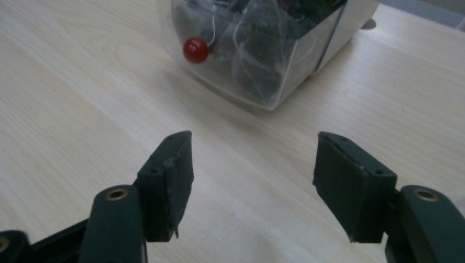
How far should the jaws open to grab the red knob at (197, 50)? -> Around 1.7 cm.
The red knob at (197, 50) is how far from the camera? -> Around 15.6 cm.
